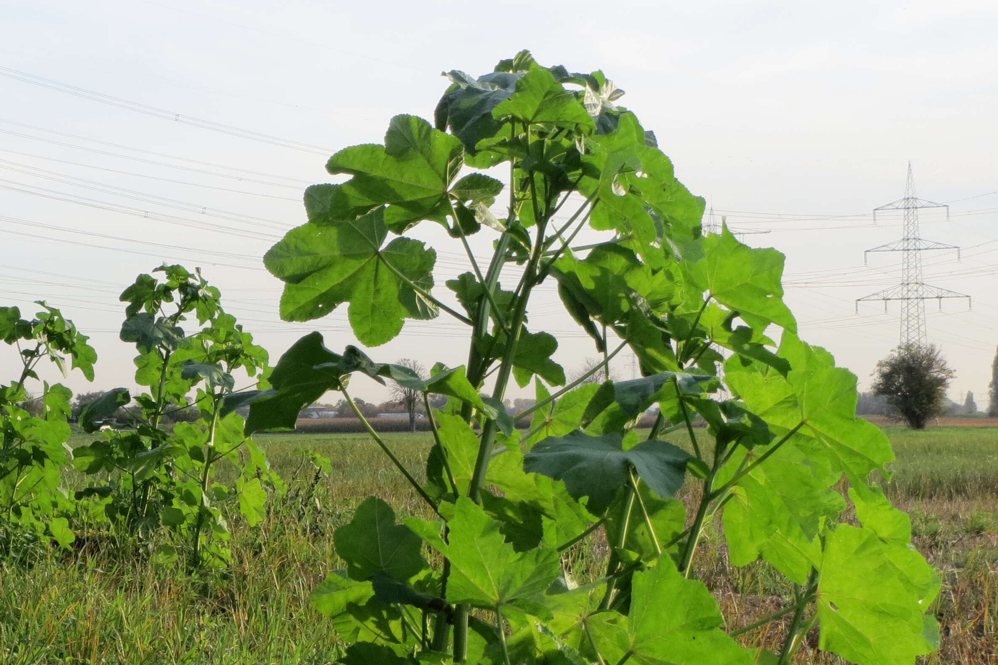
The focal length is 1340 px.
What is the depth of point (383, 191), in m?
1.584
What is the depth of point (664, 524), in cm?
162.1
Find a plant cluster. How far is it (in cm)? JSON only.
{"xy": [569, 522], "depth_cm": 158.1}
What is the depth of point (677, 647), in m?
1.315
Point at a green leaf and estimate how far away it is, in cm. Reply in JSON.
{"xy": [812, 403], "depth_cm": 147.8}
